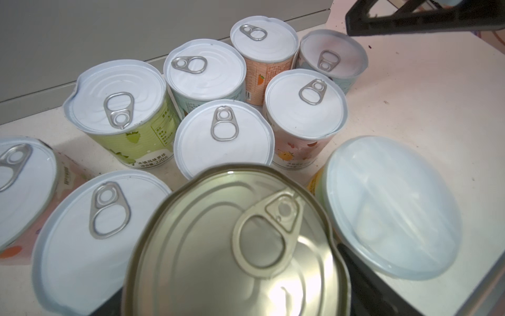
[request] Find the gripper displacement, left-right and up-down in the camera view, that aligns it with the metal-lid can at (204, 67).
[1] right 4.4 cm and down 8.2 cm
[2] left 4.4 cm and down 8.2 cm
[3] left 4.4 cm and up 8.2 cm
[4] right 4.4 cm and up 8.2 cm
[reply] [3]
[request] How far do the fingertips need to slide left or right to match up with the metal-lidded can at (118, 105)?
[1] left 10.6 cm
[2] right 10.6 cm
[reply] [1]
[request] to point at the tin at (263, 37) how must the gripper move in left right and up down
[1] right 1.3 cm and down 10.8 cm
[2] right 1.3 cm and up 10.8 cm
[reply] [2]
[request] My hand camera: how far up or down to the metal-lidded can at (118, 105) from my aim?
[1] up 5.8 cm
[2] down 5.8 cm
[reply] [1]
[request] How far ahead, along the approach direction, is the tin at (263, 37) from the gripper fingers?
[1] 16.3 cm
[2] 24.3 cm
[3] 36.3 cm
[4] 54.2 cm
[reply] [1]
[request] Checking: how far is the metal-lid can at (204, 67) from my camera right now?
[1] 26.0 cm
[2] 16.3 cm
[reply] [2]
